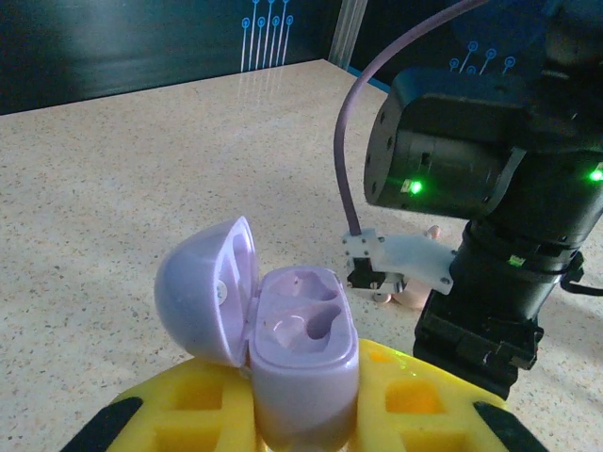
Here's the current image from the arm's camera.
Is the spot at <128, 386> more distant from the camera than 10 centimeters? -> Yes.
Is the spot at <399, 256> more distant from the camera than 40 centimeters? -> No.
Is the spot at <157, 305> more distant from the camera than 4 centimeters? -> Yes.
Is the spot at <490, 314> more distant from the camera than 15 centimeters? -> Yes.
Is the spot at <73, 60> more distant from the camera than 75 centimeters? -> No.
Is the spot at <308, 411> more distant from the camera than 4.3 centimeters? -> Yes.
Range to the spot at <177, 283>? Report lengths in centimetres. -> 6.1 centimeters.
